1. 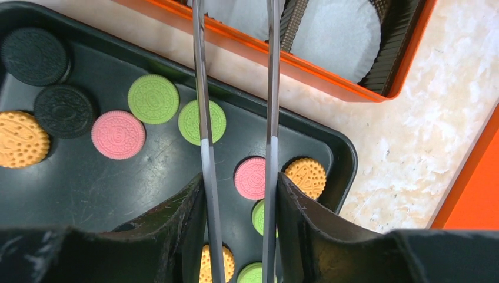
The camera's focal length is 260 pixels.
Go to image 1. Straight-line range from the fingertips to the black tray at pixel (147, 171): 13.5 centimetres.
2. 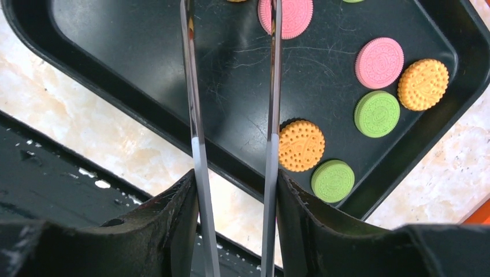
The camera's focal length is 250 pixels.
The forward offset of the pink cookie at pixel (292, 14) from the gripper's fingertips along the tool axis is 12.6 centimetres.
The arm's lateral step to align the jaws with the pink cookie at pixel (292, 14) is 4.2 centimetres to the right.
